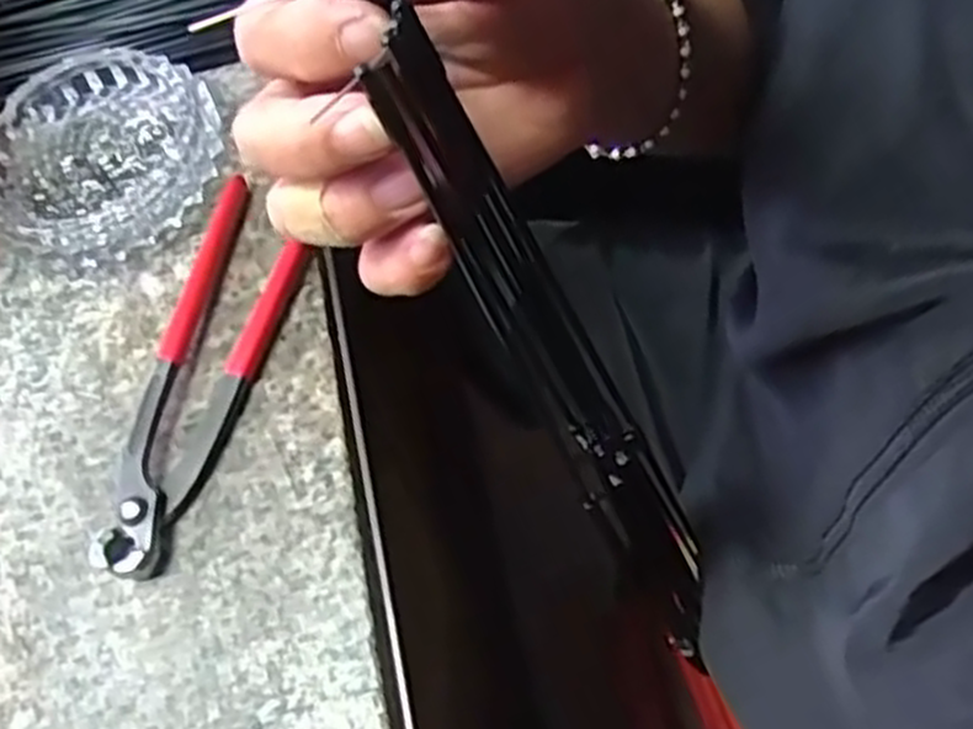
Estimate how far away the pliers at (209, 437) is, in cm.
43.6
